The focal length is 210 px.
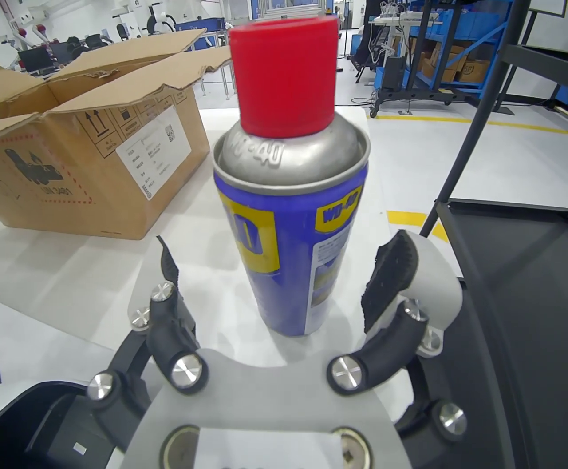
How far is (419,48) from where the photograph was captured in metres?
1.817

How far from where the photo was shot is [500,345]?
0.293 metres

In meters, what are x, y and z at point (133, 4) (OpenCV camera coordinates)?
(-2.483, -3.856, 3.250)

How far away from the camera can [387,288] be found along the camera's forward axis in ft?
0.271

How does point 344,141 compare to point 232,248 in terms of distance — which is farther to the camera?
point 232,248

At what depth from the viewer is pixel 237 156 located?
72 mm

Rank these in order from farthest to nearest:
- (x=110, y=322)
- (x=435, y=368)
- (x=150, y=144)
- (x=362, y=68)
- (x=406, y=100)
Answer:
(x=362, y=68) > (x=406, y=100) > (x=150, y=144) > (x=110, y=322) > (x=435, y=368)

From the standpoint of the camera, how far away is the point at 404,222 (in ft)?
3.640

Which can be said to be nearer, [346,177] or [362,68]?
[346,177]

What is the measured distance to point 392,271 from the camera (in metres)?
0.084

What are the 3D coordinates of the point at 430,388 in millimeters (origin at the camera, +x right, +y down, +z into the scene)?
(49, 52, 63)

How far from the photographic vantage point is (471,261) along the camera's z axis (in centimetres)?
40.5

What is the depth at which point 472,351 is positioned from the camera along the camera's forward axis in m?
0.593

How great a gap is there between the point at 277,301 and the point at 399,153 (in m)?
1.826

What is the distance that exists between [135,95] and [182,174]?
198 millimetres

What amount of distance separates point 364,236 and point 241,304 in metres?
0.150

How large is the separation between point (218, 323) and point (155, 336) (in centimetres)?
12.9

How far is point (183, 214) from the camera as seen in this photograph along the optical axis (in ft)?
0.964

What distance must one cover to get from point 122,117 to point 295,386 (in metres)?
0.289

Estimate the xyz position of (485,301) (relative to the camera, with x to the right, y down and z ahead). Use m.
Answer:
(0.366, 0.131, 0.344)

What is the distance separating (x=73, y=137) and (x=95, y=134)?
0.84 inches

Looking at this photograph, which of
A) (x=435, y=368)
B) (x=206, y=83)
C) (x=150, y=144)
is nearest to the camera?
(x=435, y=368)
